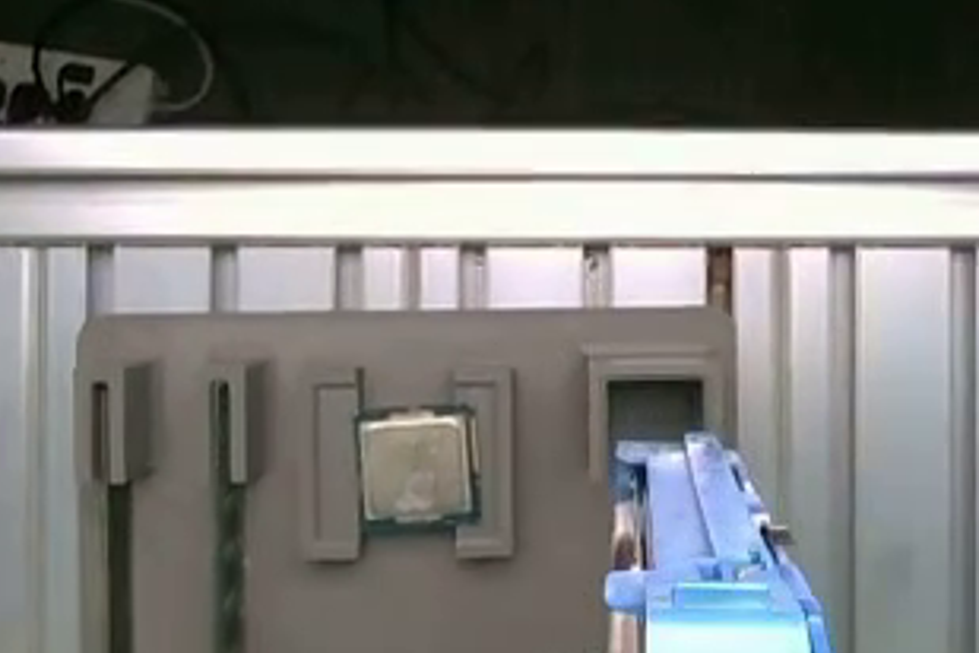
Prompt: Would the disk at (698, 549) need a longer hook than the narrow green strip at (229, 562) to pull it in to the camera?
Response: No

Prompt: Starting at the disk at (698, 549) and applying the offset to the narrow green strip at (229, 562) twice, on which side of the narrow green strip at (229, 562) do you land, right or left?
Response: Left

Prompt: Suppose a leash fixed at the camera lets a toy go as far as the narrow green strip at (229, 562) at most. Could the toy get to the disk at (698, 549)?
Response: Yes

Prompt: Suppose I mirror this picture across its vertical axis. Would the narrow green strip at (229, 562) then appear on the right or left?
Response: Right

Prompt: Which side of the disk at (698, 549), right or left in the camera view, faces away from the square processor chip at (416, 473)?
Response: Right

